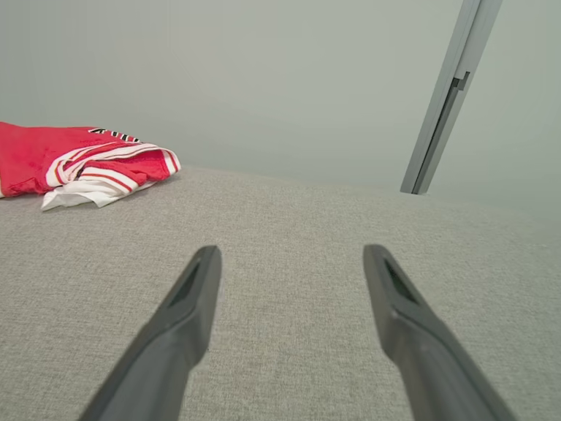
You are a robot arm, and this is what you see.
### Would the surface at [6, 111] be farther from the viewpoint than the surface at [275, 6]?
yep

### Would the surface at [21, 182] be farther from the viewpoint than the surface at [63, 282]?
yep

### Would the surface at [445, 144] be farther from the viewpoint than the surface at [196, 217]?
yep

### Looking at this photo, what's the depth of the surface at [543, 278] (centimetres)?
31.9 cm

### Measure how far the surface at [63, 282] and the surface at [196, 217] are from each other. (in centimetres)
12.5 cm

